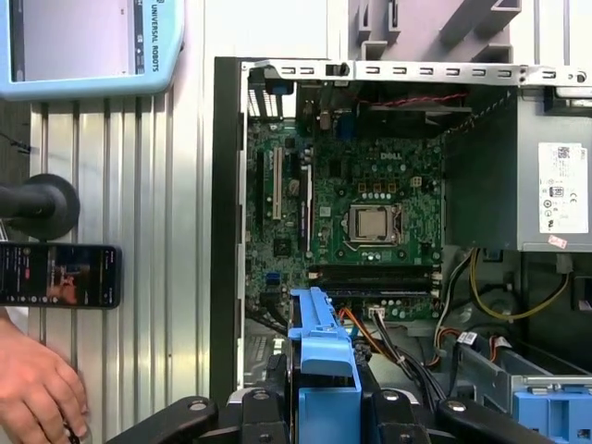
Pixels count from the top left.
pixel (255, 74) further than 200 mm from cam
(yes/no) Yes.
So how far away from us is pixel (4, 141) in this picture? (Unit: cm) Approx. 47.4 cm.
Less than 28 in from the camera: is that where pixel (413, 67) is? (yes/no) Yes.
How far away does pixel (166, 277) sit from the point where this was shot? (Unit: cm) Approx. 46.0 cm.
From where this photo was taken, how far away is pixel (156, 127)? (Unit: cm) Approx. 46.3 cm.
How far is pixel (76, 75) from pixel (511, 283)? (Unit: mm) Approx. 593 mm.
